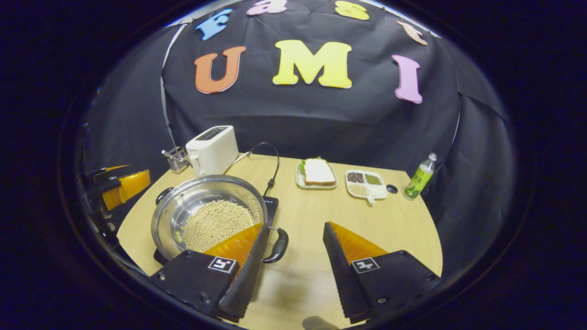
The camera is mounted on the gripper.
(1) Do you think the pot seen at (183, 211) or the point at (367, 87) is closer to the camera?
Solution: pot seen at (183, 211)
(2) At what distance from the camera does the beans seen at (215, 224) appear (cm)? Just the number.
Solution: 26.2
(3) Next: depth of the point at (307, 129) minus depth of the point at (218, 252). Give it in cm. Just the number.
Solution: 60.0
(4) please estimate depth for the point at (248, 173)
Give it in cm. Just the number.
Solution: 55.4
(5) Let me know the depth of the point at (324, 153). Give it in cm. Just the number.
Solution: 74.6
(6) Which sits in front relative to the camera, the point at (367, 199) or the point at (317, 103)?
Solution: point at (367, 199)
(7) Could you work out the distance between the point at (248, 173) and the pot seen at (183, 211) (cm)? Just the number.
Solution: 31.9
